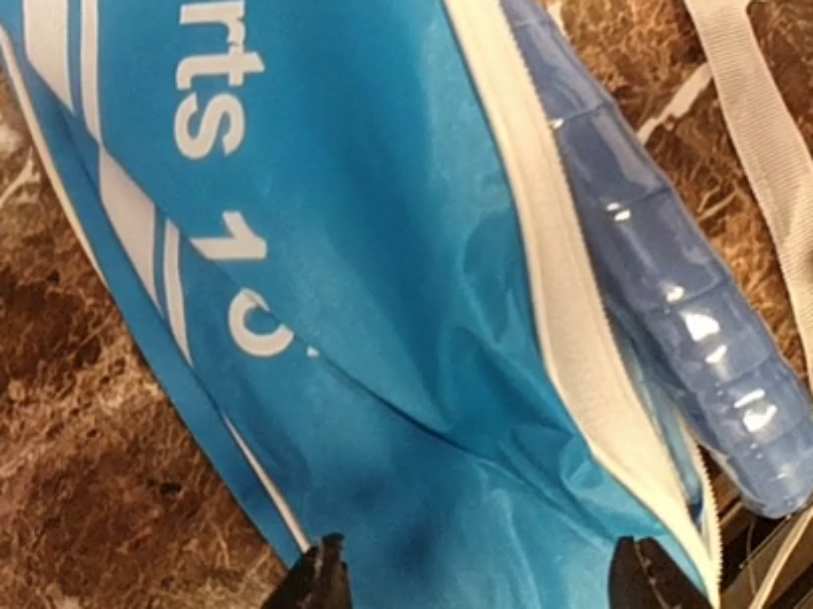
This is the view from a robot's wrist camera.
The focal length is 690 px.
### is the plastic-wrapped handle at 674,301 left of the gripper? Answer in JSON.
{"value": false}

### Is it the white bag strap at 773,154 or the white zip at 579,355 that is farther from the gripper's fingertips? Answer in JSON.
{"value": "white bag strap"}

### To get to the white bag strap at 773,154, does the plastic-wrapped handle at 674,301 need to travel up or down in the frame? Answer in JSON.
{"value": "up"}

